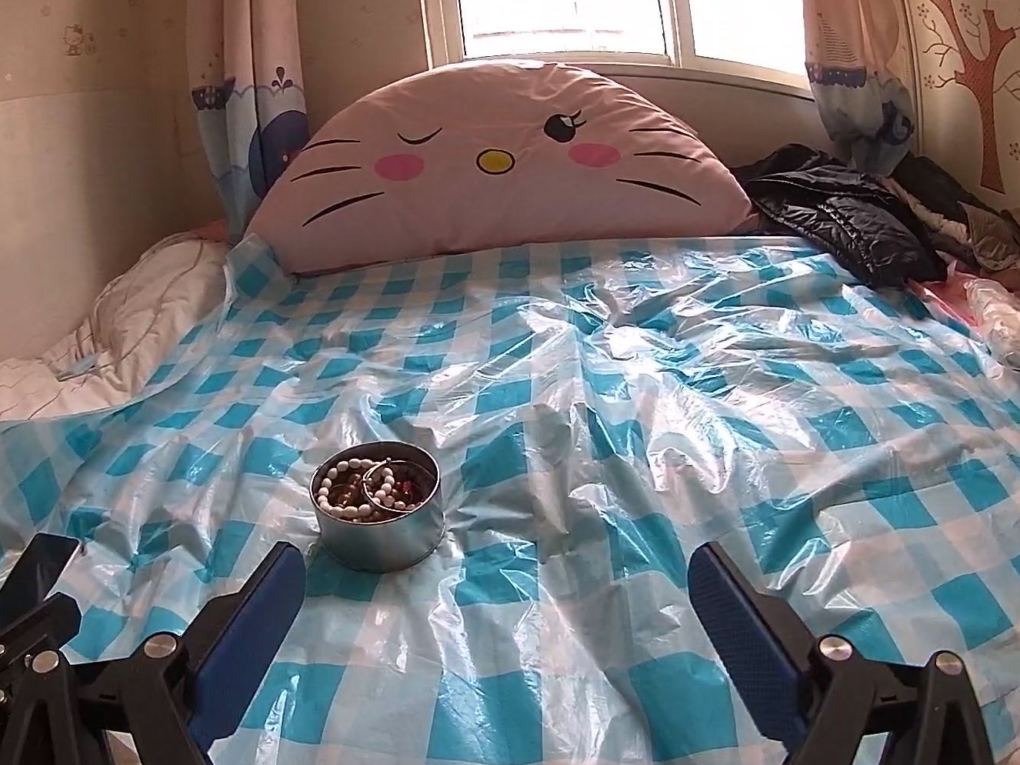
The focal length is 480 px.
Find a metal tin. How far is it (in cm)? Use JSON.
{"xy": [375, 546], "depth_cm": 31.0}
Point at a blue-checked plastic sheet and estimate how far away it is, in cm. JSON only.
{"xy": [521, 709], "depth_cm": 20.1}
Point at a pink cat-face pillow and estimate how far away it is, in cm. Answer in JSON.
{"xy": [465, 158], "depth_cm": 84.4}
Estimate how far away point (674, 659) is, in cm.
20.6
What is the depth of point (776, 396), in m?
0.406
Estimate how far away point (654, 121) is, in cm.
83.7
